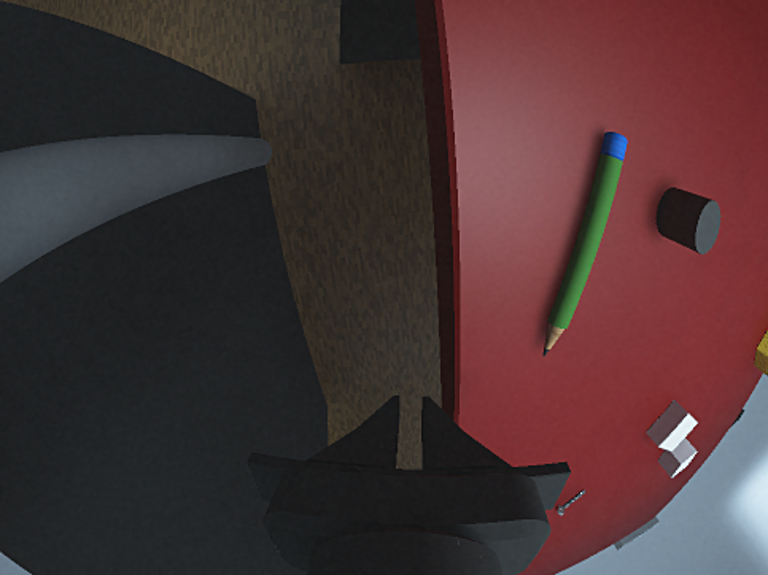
Operator: What left/right and up/down correction puts the spot at (140, 432) dead ahead of the jaws?
[A] 24.8 centimeters to the left / 8.9 centimeters down [B] 24.8 centimeters to the right / 8.9 centimeters down [C] 24.8 centimeters to the right / 8.9 centimeters up [D] 24.8 centimeters to the left / 8.9 centimeters up
Robot: A
Operator: How far do I shift left or right to line up with the pen?
[A] 7.2 centimeters to the right [B] 7.2 centimeters to the left
Robot: A
Operator: Quick sanity check: is the cap closer than 9 centimeters to the end effector tips?
[A] No [B] Yes
Robot: A
Operator: Ignoring left-right and up-down, how far ahead of the fingers along the gripper's pointing direction is the block at (671, 426)?
[A] 5.5 centimeters [B] 3.3 centimeters
Robot: A
